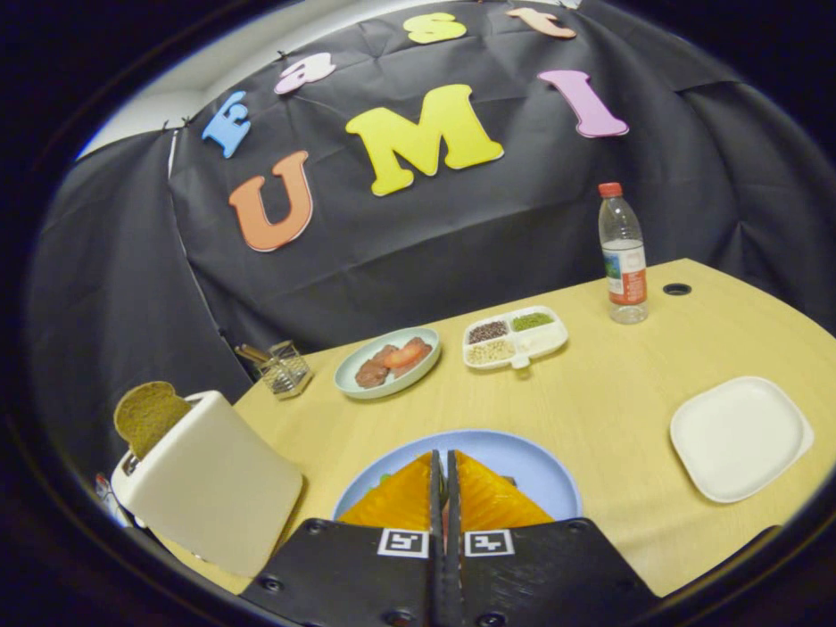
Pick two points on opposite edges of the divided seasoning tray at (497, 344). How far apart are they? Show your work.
Actual span ≈ 16.9 cm
Opposite edges: (461, 353), (565, 327)
Apparent span = √((565 - 461)² + (353 - 327)²) = 107 px
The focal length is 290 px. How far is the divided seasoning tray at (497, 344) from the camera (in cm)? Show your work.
Distance from the camera = focal length · actual span / apparent span = 290 · 16.9 / 107 = 45.8 cm
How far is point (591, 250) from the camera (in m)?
0.680
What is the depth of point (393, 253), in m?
0.708
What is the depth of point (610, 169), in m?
0.567
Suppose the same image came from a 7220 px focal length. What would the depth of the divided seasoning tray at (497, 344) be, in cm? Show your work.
Distance from the camera = focal length · actual span / apparent span = 7220 · 16.9 / 107 = 1140.4 cm
